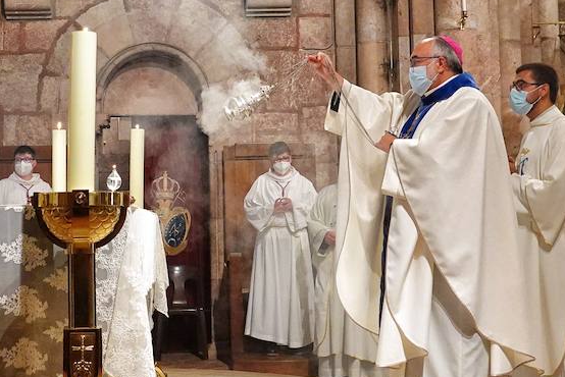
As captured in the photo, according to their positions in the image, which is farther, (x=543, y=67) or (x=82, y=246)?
(x=543, y=67)

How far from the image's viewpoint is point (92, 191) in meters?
2.21

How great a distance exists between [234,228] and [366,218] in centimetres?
407

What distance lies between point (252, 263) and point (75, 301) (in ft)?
19.9

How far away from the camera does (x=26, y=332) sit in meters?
2.69

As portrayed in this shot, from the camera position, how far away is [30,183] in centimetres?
782

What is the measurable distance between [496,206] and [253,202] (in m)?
4.23

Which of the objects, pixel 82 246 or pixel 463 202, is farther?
pixel 463 202

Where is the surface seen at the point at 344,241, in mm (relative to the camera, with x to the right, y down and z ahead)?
(290, 256, 4415)

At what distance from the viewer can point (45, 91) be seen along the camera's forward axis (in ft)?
27.0

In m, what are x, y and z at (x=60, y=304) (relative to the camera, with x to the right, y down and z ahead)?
(-0.67, 0.35, 2.67)

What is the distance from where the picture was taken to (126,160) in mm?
8770

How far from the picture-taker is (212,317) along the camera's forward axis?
27.7ft

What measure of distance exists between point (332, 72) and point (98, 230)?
208cm

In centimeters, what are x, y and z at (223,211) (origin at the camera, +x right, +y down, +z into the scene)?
(-56, 21, 842)

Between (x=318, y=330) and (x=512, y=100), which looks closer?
(x=512, y=100)

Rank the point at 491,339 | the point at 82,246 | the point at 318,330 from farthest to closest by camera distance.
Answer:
the point at 318,330, the point at 491,339, the point at 82,246

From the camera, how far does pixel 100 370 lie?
7.44 feet

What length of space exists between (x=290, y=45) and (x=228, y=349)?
2888 mm

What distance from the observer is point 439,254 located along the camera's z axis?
396 cm

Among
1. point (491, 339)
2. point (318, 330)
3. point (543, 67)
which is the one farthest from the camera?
point (318, 330)

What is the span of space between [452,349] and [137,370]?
159cm

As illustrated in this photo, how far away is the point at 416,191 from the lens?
4014 mm
